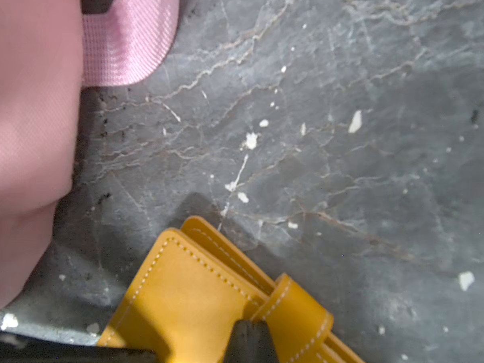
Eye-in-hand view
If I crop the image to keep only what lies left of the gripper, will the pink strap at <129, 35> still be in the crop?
yes
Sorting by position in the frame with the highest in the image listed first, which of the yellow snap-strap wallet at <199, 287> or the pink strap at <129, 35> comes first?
the pink strap
